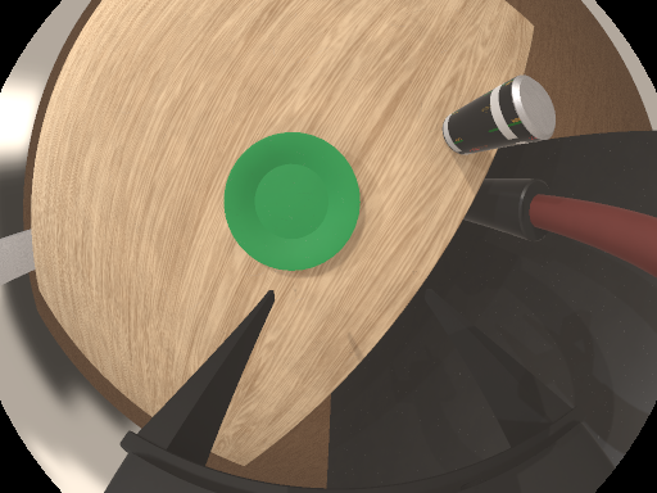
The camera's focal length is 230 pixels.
Say whether the spot at pixel (329, 250) sits closer to the lens than the spot at pixel (252, 317) does.
no
Relative to the camera, is the plate @ (291, 200) nearer than the can @ (502, 118)?
no
Depth comparison between the spot at pixel (398, 16) and the spot at pixel (259, 317): which is farther?
spot at pixel (398, 16)
Distance of the spot at pixel (104, 283) from the lens? [inches] Digits only.
11.7
How far off is the spot at pixel (245, 48) from whoever took this picture? [inches] Digits only.
7.8
